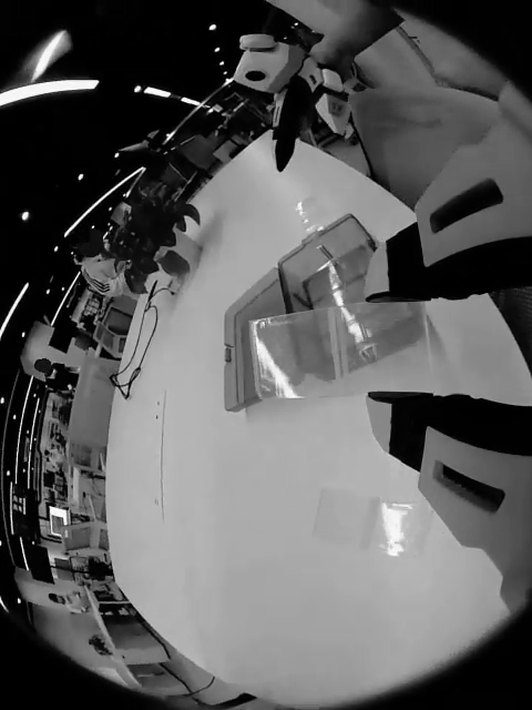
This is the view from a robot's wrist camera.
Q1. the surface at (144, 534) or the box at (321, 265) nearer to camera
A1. box at (321, 265)

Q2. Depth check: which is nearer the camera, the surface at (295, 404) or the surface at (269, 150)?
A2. surface at (295, 404)

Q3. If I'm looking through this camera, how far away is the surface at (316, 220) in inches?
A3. 13.3

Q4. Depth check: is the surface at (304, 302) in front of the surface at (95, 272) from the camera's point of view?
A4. Yes.

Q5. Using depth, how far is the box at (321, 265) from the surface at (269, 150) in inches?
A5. 35.4

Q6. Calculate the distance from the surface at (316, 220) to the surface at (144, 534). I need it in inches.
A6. 29.5

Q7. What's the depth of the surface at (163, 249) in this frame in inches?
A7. 22.3

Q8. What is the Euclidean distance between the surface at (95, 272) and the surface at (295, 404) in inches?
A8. 59.1

